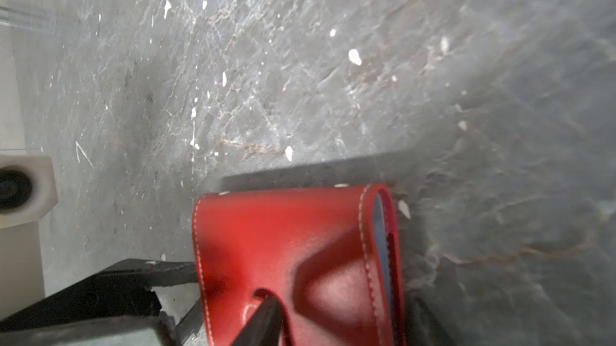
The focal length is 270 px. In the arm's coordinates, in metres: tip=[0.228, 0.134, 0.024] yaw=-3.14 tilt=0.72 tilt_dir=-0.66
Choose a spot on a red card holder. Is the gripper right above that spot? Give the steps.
Red card holder: pixel (300, 244)
Going straight down, the gripper lands at: (341, 310)
Offset right in the image ≈ -0.012 m
Offset up in the image ≈ 0.022 m
Image right, in the arm's axes = (cos(yaw), sin(yaw)) = (cos(-3.14), sin(-3.14)) = (-1.000, -0.002)
Image up, in the arm's axes = (-sin(yaw), cos(yaw)) = (0.002, -1.000)
Move = offset right * image right + offset up * image up = -0.012 * (-1.000, -0.002) + 0.022 * (0.002, -1.000) = (0.012, -0.022) m
New position = tip + move = (0.228, 0.134) + (0.012, -0.022) = (0.240, 0.112) m
Distance to move = sqrt(0.012^2 + (-0.022)^2) = 0.025 m
Lined up (within 0.02 m)? 0.025 >= 0.02, so no
